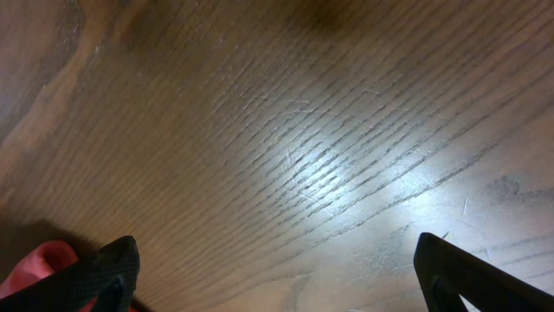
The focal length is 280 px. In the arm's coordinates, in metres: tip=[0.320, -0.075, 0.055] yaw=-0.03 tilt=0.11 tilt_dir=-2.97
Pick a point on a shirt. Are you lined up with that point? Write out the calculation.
Shirt: at (35, 259)
Spot straight below the gripper: (288, 165)
Gap right in the image ≈ -0.183 m
Gap up in the image ≈ -0.086 m
Image right, in the arm's axes = (cos(yaw), sin(yaw)) = (cos(-0.03), sin(-0.03)) = (1.000, -0.030)
Image up, in the arm's axes = (-sin(yaw), cos(yaw)) = (0.030, 1.000)
Move = gap right · image right + gap up · image up = -0.183 · (1.000, -0.030) + (-0.086) · (0.030, 1.000) = (-0.186, -0.081) m
Goal = tip + move = (0.320, -0.075) + (-0.186, -0.081) = (0.134, -0.156) m
Distance to move = √((-0.186)² + (-0.081)²) = 0.203 m
Lined up (within 0.02 m)? 0.203 ≥ 0.02, so no
